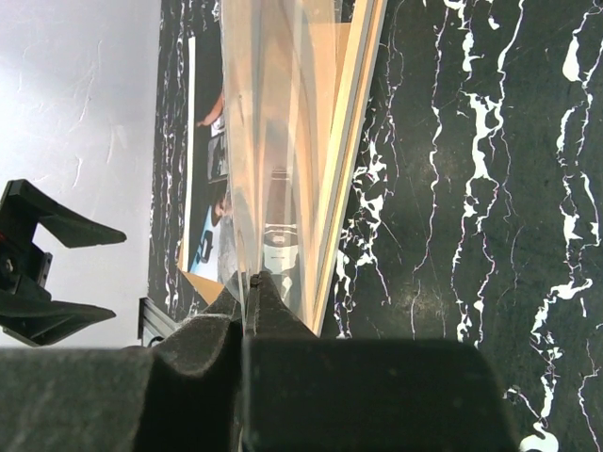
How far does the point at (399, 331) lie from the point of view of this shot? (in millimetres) roughly 356 mm
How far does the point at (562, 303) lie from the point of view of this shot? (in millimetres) roughly 262 mm
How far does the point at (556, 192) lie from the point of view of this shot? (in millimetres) roughly 266 mm
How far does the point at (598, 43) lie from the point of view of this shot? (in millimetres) roughly 251 mm
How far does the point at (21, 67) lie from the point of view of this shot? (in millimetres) roughly 691 mm
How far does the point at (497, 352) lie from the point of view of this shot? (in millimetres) roughly 291 mm
